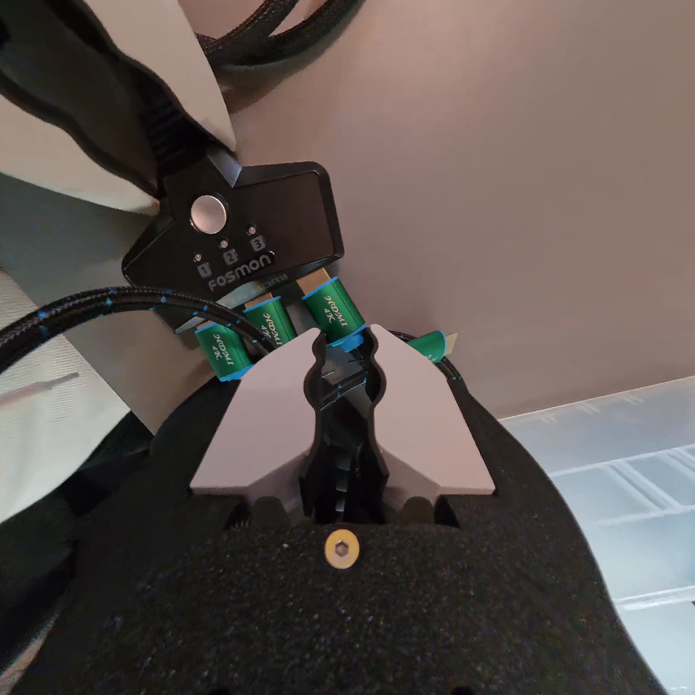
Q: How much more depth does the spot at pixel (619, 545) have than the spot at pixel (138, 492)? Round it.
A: 0.05 m
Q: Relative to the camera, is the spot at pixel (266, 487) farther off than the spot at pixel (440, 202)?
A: nope
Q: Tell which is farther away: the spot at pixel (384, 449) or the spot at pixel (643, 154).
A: the spot at pixel (643, 154)
